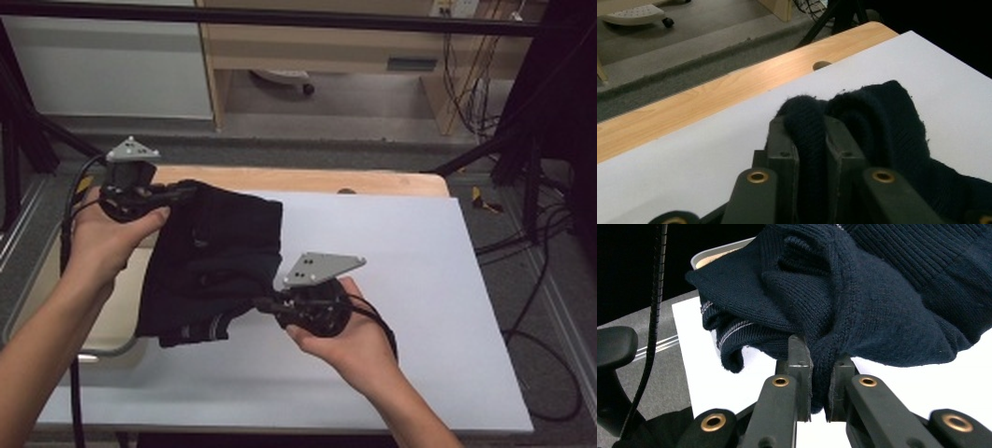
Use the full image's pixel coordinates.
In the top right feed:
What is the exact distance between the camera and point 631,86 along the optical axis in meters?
1.262

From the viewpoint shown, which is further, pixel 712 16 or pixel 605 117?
pixel 712 16

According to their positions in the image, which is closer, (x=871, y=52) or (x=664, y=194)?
(x=664, y=194)

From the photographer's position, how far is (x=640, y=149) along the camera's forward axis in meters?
0.354

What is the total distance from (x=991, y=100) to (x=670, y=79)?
1332mm

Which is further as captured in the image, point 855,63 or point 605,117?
point 605,117

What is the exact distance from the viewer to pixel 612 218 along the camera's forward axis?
28.9cm

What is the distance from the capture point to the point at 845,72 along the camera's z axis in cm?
50.9

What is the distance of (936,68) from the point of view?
54.0 centimetres

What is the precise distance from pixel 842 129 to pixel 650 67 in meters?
1.529

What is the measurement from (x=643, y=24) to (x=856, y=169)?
1.924 m

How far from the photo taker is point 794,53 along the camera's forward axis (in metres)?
0.568

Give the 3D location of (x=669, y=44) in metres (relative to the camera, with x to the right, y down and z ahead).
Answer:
(-0.765, -0.415, 1.514)

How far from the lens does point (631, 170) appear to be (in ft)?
1.088

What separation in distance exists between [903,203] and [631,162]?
14.96 inches

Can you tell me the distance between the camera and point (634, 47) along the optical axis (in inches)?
57.54

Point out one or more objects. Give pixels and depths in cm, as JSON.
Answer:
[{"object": "pale wood strip", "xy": [676, 116], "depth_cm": 42.4}]

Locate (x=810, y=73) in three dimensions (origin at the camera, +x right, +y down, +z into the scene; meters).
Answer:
(0.031, -0.074, 0.496)
